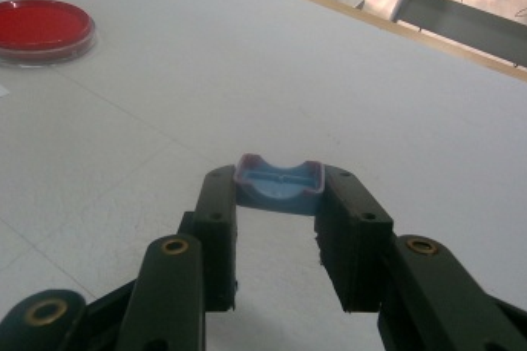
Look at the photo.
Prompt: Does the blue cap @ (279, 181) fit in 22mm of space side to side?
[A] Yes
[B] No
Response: [A] Yes

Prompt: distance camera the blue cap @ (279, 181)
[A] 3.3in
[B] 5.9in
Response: [A] 3.3in

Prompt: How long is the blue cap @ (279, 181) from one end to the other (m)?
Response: 0.022m

